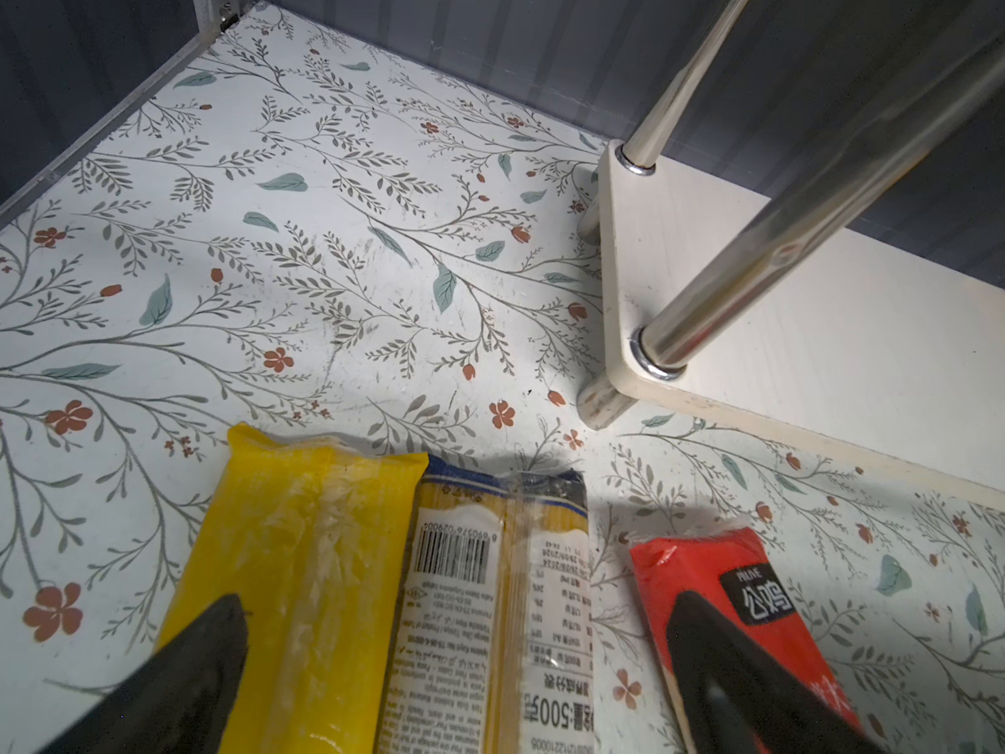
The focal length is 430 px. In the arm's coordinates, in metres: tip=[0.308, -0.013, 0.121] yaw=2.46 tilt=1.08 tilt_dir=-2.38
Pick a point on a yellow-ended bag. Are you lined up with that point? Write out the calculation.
Yellow-ended bag: at (308, 551)
Spot straight below the gripper: (397, 648)
Gap right in the image ~ -0.038 m
Gap up in the image ~ 0.030 m
Image right, in the arm's axes = (cos(yaw), sin(yaw)) = (cos(2.46), sin(2.46)) = (-0.777, 0.630)
Image up, in the arm's axes = (-sin(yaw), cos(yaw)) = (-0.630, -0.777)
Move = gap right * image right + gap up * image up = -0.038 * (-0.777, 0.630) + 0.030 * (-0.630, -0.777) = (0.011, -0.047) m
New position = tip + move = (0.308, -0.013) + (0.011, -0.047) = (0.319, -0.060) m
Distance to move = sqrt(0.011**2 + (-0.047)**2) = 0.048 m
Lined up (within 0.02 m)? 0.048 >= 0.02, so no
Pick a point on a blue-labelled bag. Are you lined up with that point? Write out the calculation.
Blue-labelled bag: at (506, 585)
Spot straight below the gripper: (397, 648)
Gap right in the image ~ 0.044 m
Gap up in the image ~ 0.022 m
Image right, in the arm's axes = (cos(yaw), sin(yaw)) = (cos(2.46), sin(2.46)) = (-0.777, 0.630)
Image up, in the arm's axes = (-sin(yaw), cos(yaw)) = (-0.630, -0.777)
Move = gap right * image right + gap up * image up = 0.044 * (-0.777, 0.630) + 0.022 * (-0.630, -0.777) = (-0.048, 0.011) m
New position = tip + move = (0.308, -0.013) + (-0.048, 0.011) = (0.260, -0.002) m
Distance to move = sqrt((-0.048)**2 + 0.011**2) = 0.049 m
Lined up (within 0.02 m)? 0.049 >= 0.02, so no
